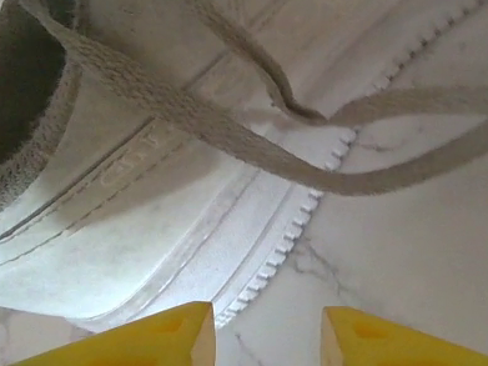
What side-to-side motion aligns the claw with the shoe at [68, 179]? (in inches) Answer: 1.5 in left.
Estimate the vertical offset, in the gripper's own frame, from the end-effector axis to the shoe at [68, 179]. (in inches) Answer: 1.0 in up.
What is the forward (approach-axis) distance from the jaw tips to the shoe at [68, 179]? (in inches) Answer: 0.5 in.
